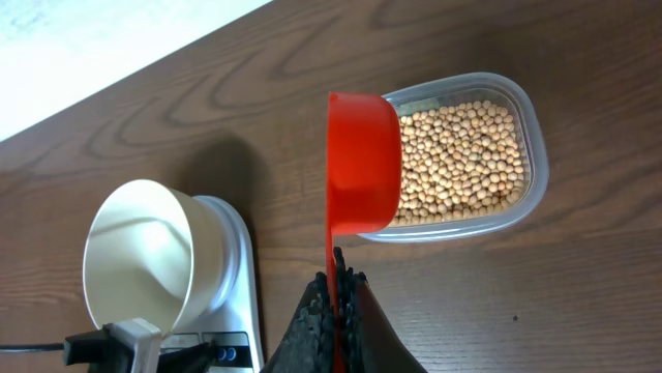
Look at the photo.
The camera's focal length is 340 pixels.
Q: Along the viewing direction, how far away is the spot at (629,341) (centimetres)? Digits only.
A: 24.6
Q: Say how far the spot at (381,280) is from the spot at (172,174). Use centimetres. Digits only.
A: 33.0
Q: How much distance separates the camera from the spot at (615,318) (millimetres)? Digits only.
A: 251
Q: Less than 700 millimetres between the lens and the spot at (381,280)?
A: yes
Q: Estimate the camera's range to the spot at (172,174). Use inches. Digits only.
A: 18.8
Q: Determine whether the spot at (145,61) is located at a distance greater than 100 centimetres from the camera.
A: no
